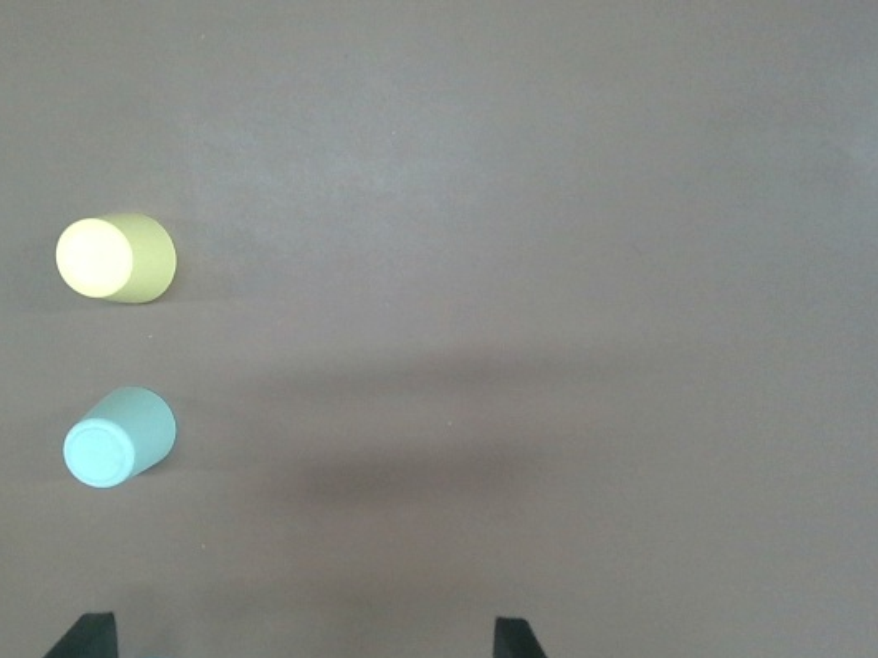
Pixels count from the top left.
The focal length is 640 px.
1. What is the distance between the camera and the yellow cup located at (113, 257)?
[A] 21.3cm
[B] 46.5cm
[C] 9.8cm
B
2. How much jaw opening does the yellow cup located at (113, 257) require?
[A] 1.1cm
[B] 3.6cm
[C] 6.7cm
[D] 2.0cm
C
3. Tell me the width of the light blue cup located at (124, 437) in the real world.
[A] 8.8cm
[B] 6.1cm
B
